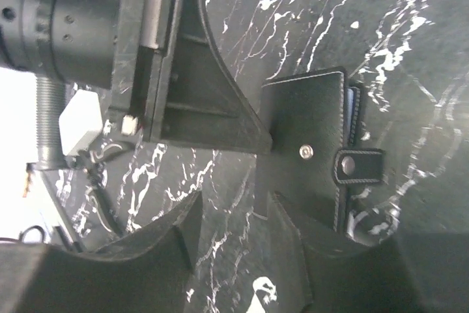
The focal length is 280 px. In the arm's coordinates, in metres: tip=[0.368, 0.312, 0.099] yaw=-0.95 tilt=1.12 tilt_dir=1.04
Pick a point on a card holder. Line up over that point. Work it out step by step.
Card holder: pixel (315, 163)
Where the gripper would land: (290, 192)
Offset right in the picture ≈ 0.021 m
Offset up in the picture ≈ 0.019 m
Picture right, in the arm's axes = (cos(yaw), sin(yaw)) = (cos(-0.95), sin(-0.95)) = (0.582, -0.813)
Picture up, in the arm's axes = (-sin(yaw), cos(yaw)) = (0.813, 0.582)
Move = offset right × picture right + offset up × picture up = 0.021 × (0.582, -0.813) + 0.019 × (0.813, 0.582) = (0.028, -0.006) m
New position = tip + move = (0.368, 0.312) + (0.028, -0.006) = (0.396, 0.306) m
Distance to move = √(0.028² + (-0.006)²) = 0.029 m
Lined up before moving (within 0.02 m)? 0.029 ≥ 0.02, so no
